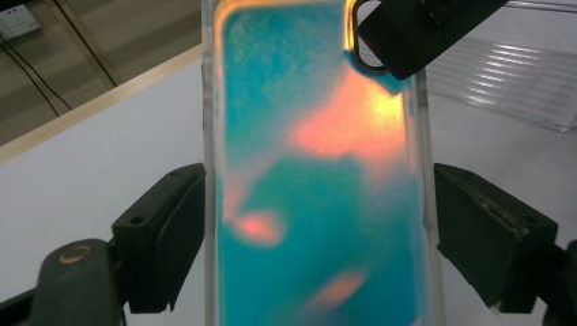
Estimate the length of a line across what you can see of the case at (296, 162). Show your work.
Physical size: about 5.9 cm
Opposite edges: (216, 163), (416, 162)
Size in pixels = sqrt((416 - 216)^2 + (163 - 162)^2) = 200 px
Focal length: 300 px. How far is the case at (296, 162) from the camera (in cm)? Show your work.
Depth = focal length * physical size / size in pixels = 300 * 5.9 / 200 = 8.8 cm
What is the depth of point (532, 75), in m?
0.23
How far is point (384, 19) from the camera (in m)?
0.08
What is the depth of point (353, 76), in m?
0.09
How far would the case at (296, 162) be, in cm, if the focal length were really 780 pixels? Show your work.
Depth = focal length * physical size / size in pixels = 780 * 5.9 / 200 = 23.0 cm
